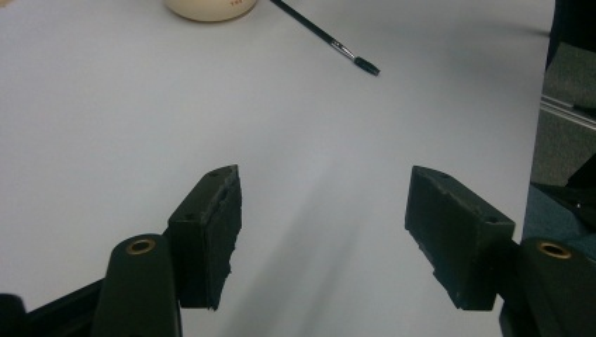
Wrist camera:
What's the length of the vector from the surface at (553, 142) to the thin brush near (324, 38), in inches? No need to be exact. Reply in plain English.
A straight line from the surface at (553, 142) to the thin brush near (324, 38) would be 47 in long.

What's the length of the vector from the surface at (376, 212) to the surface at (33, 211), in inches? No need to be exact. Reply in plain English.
A straight line from the surface at (376, 212) to the surface at (33, 211) would be 9 in long.

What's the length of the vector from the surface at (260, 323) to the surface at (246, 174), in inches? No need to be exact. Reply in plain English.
A straight line from the surface at (260, 323) to the surface at (246, 174) would be 4 in long.

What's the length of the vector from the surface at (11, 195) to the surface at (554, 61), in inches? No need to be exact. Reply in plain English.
A straight line from the surface at (11, 195) to the surface at (554, 61) would be 71 in long.

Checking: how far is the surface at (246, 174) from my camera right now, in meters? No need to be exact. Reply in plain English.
From the viewpoint of this photo, the surface at (246, 174) is 0.22 m away.

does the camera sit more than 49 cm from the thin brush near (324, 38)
no

